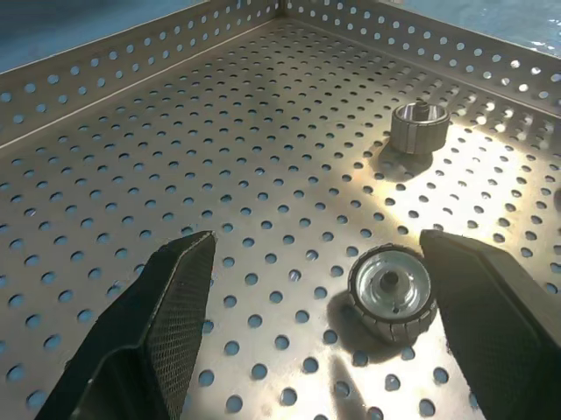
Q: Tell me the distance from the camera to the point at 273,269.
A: About 17.6 cm.
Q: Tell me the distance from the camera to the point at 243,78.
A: About 29.4 cm.
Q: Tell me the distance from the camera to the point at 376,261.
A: About 15.0 cm.
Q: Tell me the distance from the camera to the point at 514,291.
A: About 6.6 cm.
